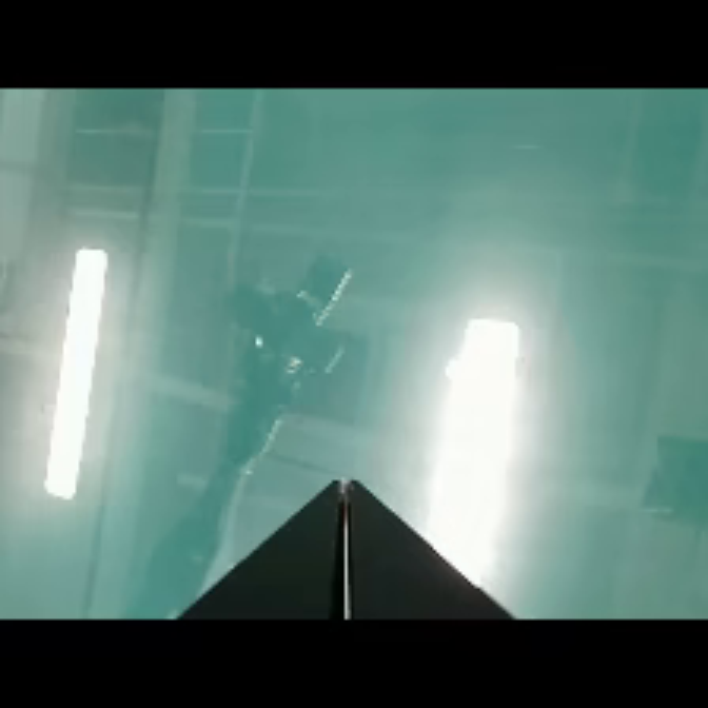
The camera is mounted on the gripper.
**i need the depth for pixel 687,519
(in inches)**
It's roughly 12.4 inches from the lens.

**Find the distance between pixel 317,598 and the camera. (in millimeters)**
I'd say 120 millimeters.

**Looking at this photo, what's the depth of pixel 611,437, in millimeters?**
The depth is 329 millimeters.

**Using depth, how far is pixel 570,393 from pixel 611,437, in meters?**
Just about 0.027 meters.

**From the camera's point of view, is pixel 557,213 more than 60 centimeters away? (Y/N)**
N

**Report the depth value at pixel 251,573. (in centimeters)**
I'd say 11.8 centimeters.

